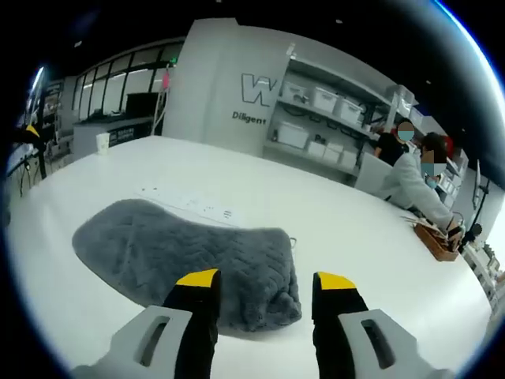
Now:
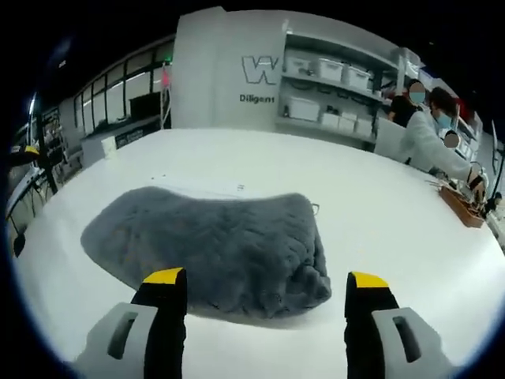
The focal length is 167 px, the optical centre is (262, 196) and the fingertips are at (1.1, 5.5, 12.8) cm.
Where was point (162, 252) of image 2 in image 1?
[157, 268]
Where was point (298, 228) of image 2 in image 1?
[277, 261]
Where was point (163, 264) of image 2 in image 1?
[159, 279]
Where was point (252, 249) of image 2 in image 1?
[238, 274]
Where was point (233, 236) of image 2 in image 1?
[222, 261]
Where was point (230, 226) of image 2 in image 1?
[217, 251]
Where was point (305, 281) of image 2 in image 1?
[281, 304]
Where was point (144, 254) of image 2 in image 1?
[140, 268]
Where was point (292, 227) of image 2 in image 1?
[272, 260]
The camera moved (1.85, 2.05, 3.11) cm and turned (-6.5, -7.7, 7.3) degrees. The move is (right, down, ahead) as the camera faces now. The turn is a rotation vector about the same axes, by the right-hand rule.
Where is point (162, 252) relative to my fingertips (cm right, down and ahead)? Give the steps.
Same point in image 1: (157, 268)
Lens distortion: large, but it has little effect on this depth
With the camera's turn undone = (157, 268) rotated by (6.5, 7.7, -7.3) degrees = (197, 253)
Disparity in x = 197 - 162 = 35 px
Pixels from centre = 197 - 262 = -65 px
Depth = (focal length * move right - pixels from centre * move ahead) / disparity = (167 * 1.85 - (-65) * 3.11) / 35 = (308.95 - (-202.15)) / 35 = 511.1 / 35 = 14.6 cm
Right of the camera ≈ -10.5 cm
Down from the camera ≈ 5.9 cm
From the fingertips = (right, down, depth) - fingertips = (-10.5, 5.9, 14.6) - (1.1, 5.5, 12.8) = (-11.6, 0.4, 1.8) cm
Between the fingers? no
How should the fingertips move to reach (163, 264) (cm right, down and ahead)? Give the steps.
Same point in image 1: (159, 279)
Lens distortion: too large to triangulate
Estimated depth ≈ 14.3 cm
Right of the camera ≈ -10.4 cm
Down from the camera ≈ 7.1 cm
From the fingertips = (right, down, depth) - fingertips = (-10.4, 7.1, 14.3) - (1.1, 5.5, 12.8) = (-11.5, 1.6, 1.5) cm
Between the fingers? no
